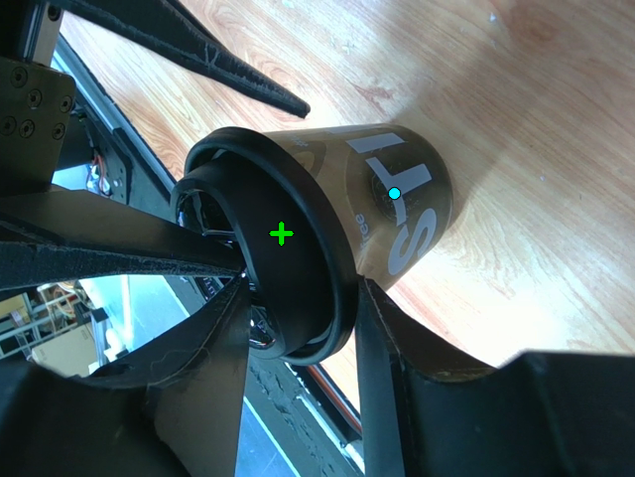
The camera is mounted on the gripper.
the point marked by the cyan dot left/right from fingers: 1.5 inches to the right.
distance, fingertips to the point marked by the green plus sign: 0.9 inches.
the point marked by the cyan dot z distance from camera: 6.8 inches.
